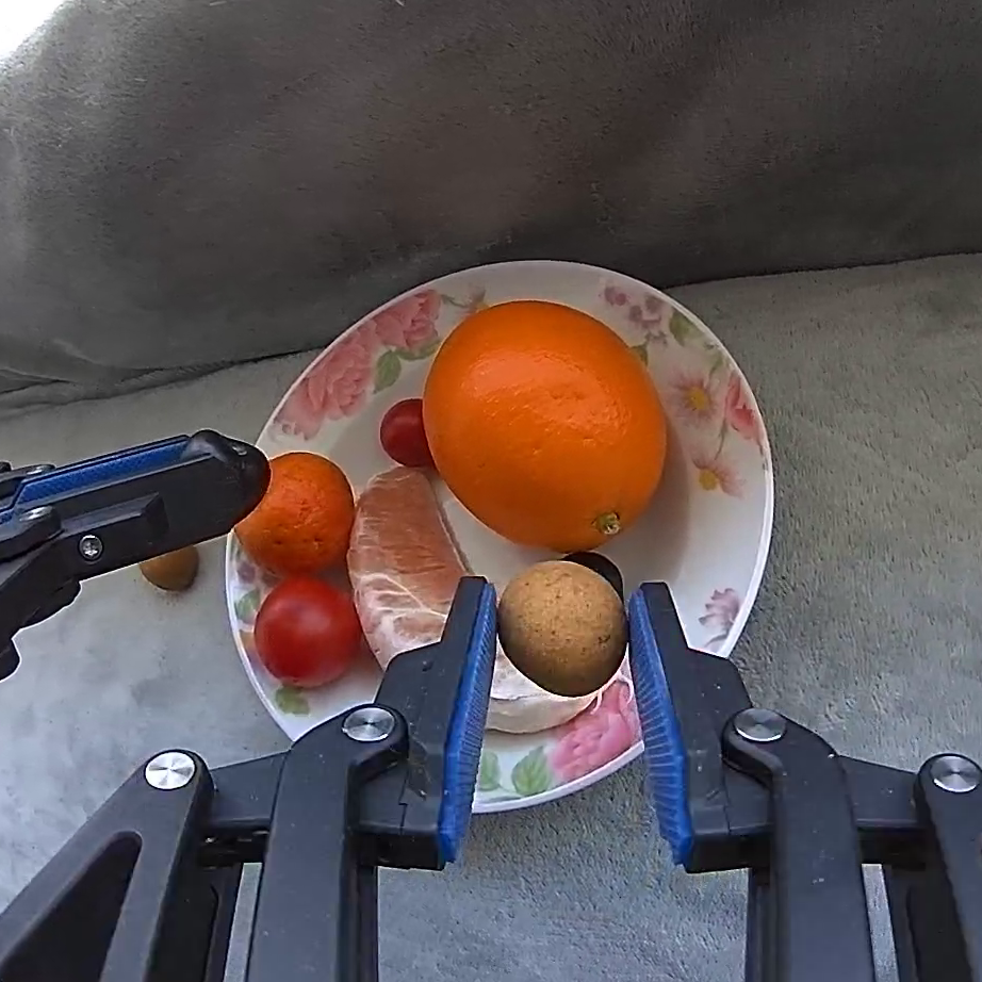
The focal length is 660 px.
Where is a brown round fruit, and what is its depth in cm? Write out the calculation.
Pixel: (559, 615)
Edge pixels: (515, 577), (612, 674)
Span in the image = sqrt((612 - 515)^2 + (674 - 577)^2) = 137 px
Real span: about 2.6 cm
Depth = focal length * real span / span in the image = 660 * 2.6 / 137 = 12.5 cm
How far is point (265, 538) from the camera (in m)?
0.18
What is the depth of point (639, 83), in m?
0.17
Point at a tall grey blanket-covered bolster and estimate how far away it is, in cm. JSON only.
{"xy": [671, 23], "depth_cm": 14.8}
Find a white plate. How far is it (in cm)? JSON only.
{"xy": [701, 537], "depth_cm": 17.4}
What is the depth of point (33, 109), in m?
0.15
